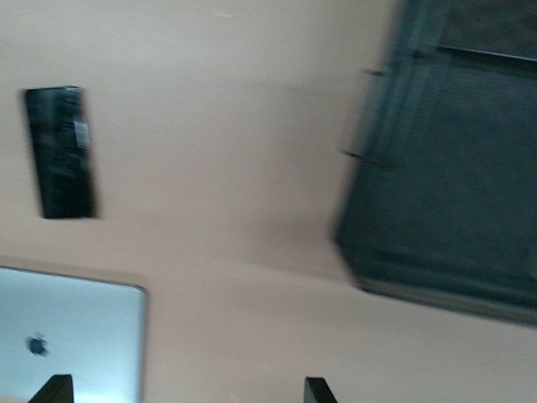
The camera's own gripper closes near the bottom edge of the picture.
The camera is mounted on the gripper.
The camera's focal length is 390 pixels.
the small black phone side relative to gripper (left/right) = Left
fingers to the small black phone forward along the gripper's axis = 32.5 cm
